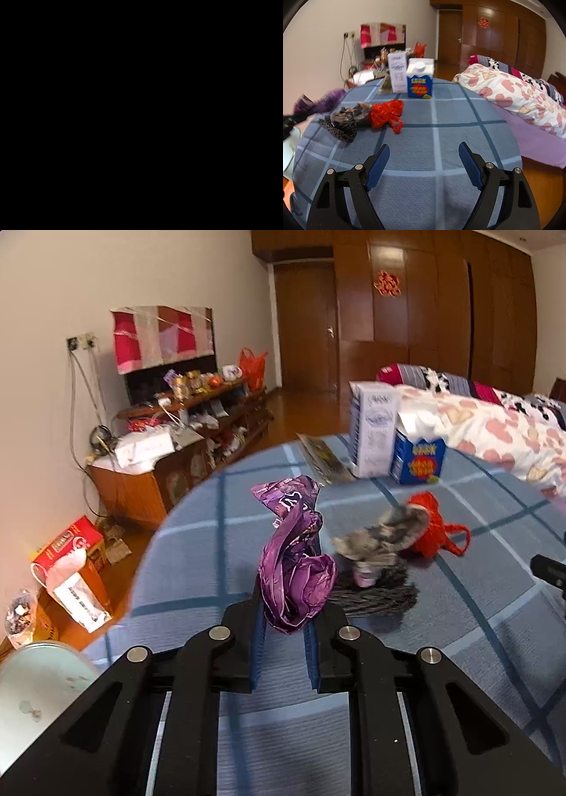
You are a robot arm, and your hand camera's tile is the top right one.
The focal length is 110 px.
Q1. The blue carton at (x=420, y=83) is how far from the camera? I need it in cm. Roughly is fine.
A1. 30 cm

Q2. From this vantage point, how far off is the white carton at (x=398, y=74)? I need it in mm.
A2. 310 mm

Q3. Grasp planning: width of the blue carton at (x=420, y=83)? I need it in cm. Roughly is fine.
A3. 7 cm

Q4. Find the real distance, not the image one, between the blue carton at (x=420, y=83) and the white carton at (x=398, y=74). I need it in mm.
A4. 77 mm

